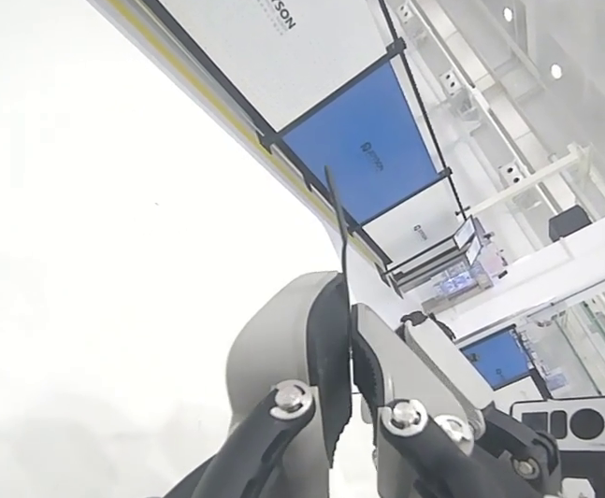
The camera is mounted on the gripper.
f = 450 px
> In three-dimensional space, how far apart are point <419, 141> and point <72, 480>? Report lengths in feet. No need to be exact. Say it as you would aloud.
Ten feet
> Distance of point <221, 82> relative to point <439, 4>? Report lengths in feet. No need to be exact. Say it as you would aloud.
Fifteen feet
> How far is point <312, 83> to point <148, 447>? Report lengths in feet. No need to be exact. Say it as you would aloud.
Eight feet
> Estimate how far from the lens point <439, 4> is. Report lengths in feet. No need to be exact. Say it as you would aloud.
Nineteen feet
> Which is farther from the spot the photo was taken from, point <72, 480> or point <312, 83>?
Point <312, 83>
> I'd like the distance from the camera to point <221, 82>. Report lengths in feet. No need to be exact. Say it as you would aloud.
Eight feet
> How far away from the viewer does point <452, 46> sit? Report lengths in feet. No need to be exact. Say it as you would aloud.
Eighteen feet
